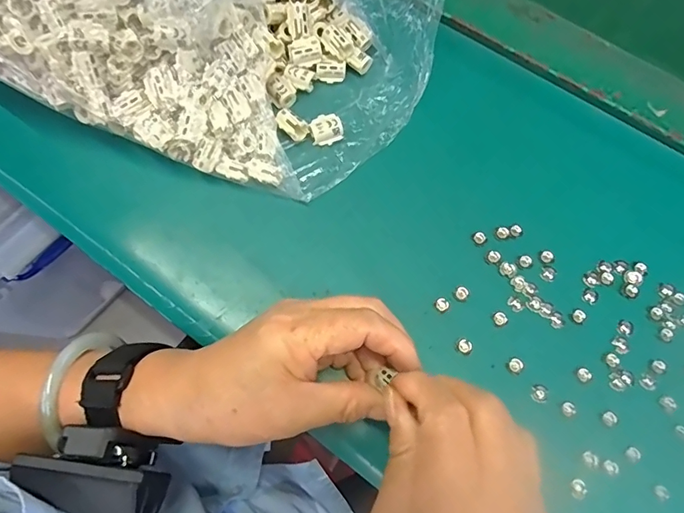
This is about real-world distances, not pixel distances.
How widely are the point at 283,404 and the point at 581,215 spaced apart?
0.766ft

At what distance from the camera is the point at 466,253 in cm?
30.1

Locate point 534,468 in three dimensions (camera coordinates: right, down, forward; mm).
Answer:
(74, 81, 175)

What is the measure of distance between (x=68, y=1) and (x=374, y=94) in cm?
20.2

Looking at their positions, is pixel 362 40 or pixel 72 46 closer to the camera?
pixel 72 46

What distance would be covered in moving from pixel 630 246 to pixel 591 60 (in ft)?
0.479

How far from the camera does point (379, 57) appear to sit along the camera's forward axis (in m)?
0.344

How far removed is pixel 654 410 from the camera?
0.880ft

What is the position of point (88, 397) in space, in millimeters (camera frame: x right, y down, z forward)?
(-129, 72, 233)

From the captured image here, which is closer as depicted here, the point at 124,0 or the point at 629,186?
the point at 124,0

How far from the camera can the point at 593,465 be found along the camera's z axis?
0.256m

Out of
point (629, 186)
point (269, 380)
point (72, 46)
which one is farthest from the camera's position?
point (629, 186)

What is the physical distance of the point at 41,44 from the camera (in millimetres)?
269

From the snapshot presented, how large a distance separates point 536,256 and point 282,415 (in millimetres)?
191

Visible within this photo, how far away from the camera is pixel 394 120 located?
0.324 m

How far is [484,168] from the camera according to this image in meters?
0.319

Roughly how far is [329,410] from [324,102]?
223 millimetres

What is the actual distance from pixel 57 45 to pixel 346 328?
9.38 inches

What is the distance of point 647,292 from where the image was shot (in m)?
0.291

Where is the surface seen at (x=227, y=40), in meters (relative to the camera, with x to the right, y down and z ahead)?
(-0.077, -0.146, 0.309)

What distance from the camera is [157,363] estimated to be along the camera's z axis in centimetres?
24.4

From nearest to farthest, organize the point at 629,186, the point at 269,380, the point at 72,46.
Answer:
the point at 269,380, the point at 72,46, the point at 629,186
